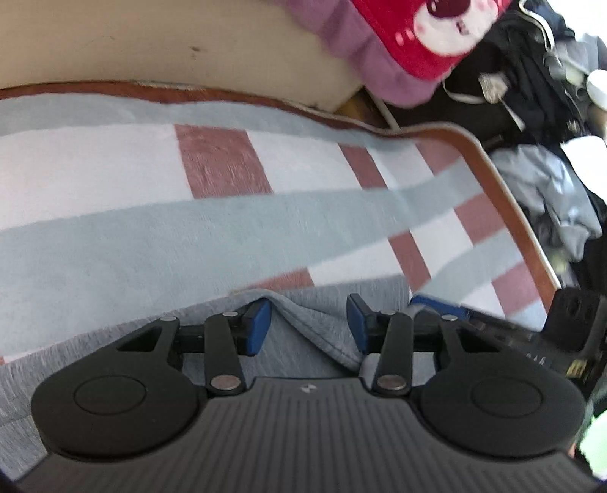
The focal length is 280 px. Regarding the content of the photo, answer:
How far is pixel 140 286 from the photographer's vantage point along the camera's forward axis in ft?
0.408

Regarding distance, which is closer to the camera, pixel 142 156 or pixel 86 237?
pixel 86 237

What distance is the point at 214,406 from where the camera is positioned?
0.053 meters

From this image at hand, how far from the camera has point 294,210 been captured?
216mm

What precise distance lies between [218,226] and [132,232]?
5.6 cm

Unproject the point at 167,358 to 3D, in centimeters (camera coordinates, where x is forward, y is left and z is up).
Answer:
(7.1, 4.1, -3.1)

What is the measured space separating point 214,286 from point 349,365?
0.291 ft

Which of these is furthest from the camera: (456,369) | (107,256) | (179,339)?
(107,256)

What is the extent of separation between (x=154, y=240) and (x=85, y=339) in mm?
68

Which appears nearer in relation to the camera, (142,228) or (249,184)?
(142,228)

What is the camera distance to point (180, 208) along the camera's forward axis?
15.8 cm

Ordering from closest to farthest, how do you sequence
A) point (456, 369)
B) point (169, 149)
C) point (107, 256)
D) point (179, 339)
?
point (456, 369) → point (179, 339) → point (107, 256) → point (169, 149)

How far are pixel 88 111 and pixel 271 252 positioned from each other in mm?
165

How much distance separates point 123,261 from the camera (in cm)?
12.3

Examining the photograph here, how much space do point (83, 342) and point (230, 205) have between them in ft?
0.415

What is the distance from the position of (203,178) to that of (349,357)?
147 millimetres

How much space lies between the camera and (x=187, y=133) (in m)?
0.183

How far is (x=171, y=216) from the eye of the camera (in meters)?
0.153

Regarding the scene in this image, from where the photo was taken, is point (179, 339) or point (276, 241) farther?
point (276, 241)

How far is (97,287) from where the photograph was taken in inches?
4.27

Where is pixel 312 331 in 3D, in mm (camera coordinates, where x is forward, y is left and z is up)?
(152, -2, -45)

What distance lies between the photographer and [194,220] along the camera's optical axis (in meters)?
0.162

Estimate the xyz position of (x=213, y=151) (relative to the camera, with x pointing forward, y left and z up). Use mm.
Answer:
(192, 70, 73)
